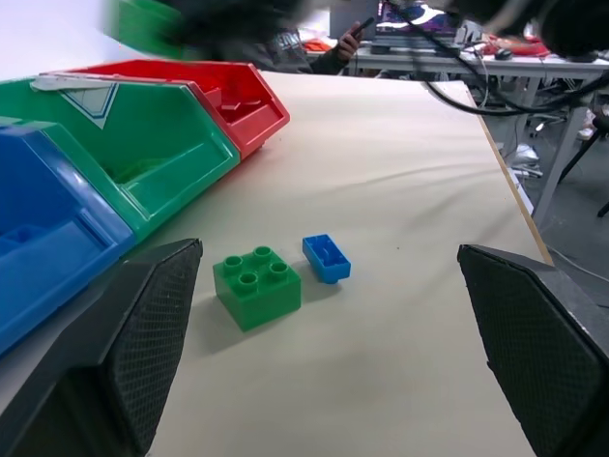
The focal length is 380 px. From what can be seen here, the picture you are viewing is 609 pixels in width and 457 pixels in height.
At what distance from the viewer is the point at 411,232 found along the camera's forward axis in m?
0.246

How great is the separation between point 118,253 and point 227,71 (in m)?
0.283

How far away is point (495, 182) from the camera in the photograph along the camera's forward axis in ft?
1.038

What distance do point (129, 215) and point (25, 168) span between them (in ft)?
0.159

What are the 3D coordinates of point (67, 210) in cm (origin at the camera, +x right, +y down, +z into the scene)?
(-11.0, -0.9, 17.3)

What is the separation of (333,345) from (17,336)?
12.1cm

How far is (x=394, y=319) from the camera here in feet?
0.591

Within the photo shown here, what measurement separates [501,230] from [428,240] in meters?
0.054

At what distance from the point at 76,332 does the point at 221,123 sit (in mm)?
249

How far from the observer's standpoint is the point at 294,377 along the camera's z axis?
151 millimetres

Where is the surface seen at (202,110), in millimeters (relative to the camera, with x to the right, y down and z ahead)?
(-76, -88, 281)

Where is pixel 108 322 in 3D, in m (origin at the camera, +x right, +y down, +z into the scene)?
(-0.032, 0.015, 0.061)

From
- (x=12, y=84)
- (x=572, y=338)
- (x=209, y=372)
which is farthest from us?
(x=12, y=84)

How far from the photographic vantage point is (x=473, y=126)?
0.460 m

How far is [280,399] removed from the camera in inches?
5.56

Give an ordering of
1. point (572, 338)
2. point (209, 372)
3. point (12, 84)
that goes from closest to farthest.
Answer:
1. point (572, 338)
2. point (209, 372)
3. point (12, 84)

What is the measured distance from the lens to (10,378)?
147 millimetres

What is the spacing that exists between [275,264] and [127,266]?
0.353 ft

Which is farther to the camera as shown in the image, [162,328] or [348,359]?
[348,359]

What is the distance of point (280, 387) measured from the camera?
146 mm

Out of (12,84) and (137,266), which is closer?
(137,266)

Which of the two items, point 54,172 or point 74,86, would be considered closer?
point 54,172

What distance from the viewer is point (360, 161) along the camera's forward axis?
0.358 m
